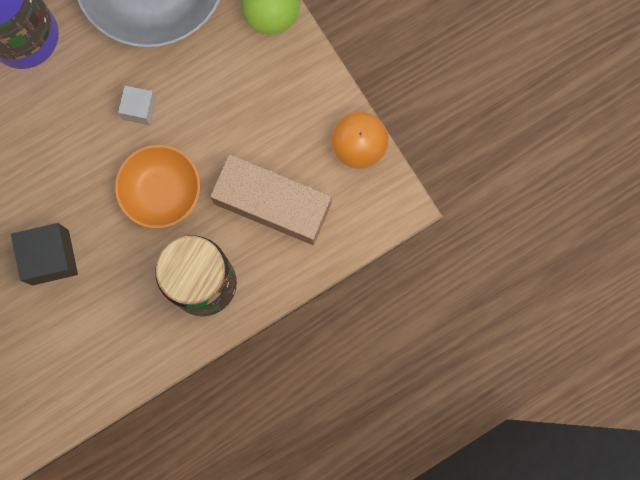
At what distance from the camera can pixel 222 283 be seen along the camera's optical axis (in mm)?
1230

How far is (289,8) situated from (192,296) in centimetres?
37.5

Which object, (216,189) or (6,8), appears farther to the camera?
(216,189)

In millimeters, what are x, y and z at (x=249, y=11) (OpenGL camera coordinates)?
(-84, 272, -1353)

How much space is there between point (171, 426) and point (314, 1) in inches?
31.27

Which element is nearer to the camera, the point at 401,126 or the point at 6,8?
the point at 6,8

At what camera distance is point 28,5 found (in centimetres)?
126.9

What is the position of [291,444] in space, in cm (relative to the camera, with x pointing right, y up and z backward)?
(-4.9, -34.8, -193.8)

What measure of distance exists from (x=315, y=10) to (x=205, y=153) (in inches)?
29.28

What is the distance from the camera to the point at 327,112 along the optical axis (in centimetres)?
139.0

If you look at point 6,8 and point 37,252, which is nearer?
point 6,8

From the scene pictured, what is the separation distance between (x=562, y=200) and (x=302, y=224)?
0.813 meters

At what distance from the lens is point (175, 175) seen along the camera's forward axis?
1376 millimetres

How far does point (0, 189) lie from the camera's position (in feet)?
4.523

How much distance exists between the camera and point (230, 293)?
4.297 ft

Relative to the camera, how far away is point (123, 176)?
1359mm

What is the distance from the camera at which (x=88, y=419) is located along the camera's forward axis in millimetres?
1339
